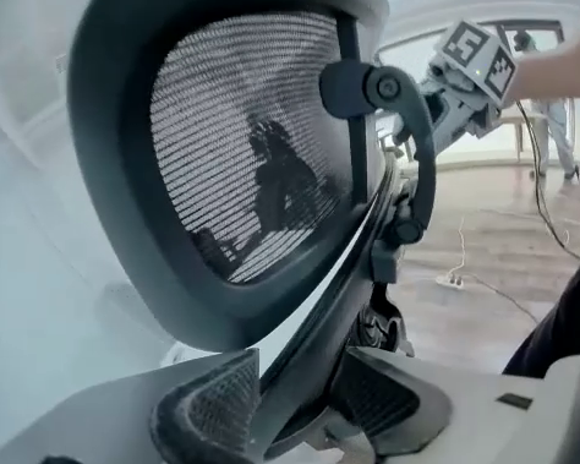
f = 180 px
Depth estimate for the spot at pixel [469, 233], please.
120.1 cm.

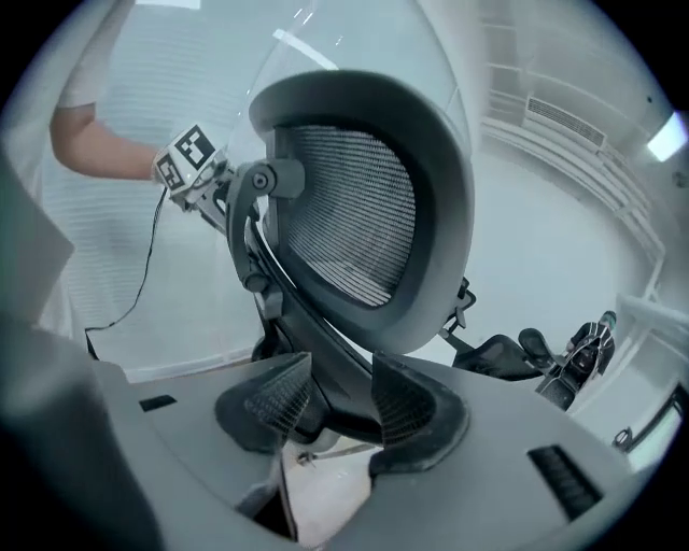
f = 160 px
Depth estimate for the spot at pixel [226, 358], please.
93.6 cm.

